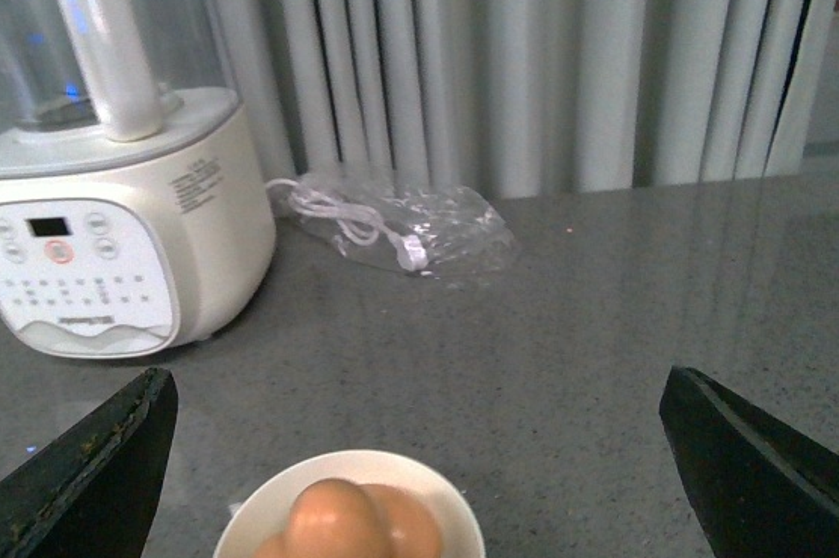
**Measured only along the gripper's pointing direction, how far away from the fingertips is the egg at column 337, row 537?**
Around 0.07 metres forward.

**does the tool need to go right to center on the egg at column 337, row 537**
no

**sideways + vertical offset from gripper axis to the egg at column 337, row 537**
It's 0.02 metres left and 0.14 metres down in the gripper's frame.

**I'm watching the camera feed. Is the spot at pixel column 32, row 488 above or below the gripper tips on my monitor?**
In the 2D image, the spot at pixel column 32, row 488 is below the gripper tips.

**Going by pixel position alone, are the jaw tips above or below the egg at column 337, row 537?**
The jaw tips appear above the egg at column 337, row 537 in the frame.

